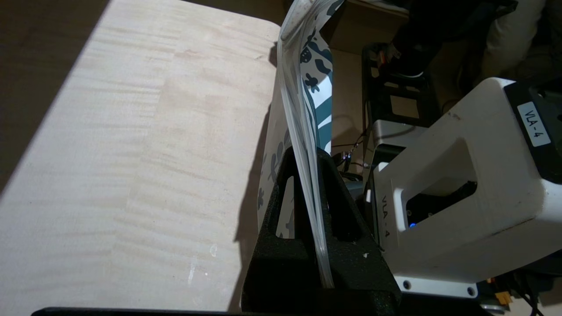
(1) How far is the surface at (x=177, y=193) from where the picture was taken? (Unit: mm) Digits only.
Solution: 234
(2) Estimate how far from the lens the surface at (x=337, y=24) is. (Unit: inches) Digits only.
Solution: 57.2
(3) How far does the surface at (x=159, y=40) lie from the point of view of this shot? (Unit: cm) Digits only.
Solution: 30.7
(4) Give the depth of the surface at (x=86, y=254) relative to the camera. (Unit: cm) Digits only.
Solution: 19.8
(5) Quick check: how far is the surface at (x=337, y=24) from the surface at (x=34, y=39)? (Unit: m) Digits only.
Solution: 1.421
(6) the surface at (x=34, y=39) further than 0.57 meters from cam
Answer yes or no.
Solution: no
